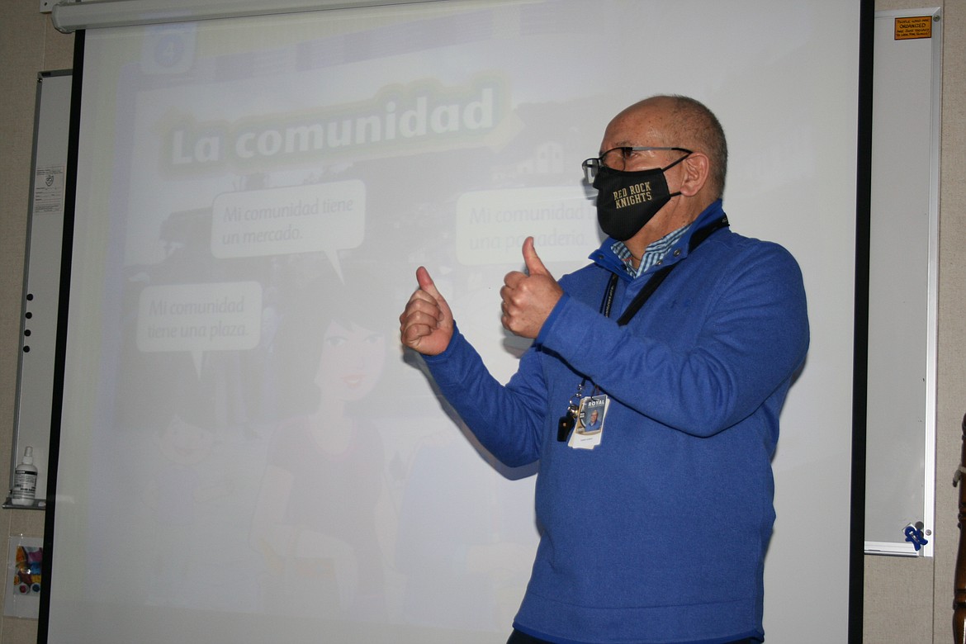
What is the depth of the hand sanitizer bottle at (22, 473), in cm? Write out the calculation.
Edge pixels: (28, 446), (22, 507)
Actual size: about 22.2 cm
Apparent size = sqrt((28 - 22)^2 + (507 - 446)^2) = 61 px
Focal length: about 820 px
Depth = focal length * actual size / apparent size = 820 * 22.2 / 61 = 298.4 cm
